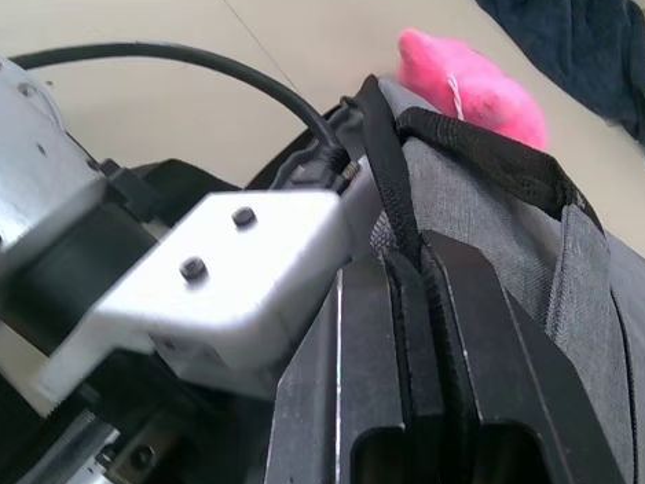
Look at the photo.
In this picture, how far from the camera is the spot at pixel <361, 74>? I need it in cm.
35
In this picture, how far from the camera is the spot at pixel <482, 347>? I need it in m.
0.06
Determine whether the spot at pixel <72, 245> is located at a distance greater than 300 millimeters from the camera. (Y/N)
N
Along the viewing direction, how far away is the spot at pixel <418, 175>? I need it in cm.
12
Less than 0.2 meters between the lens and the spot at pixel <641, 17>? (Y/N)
N
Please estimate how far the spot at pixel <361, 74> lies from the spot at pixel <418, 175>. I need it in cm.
24
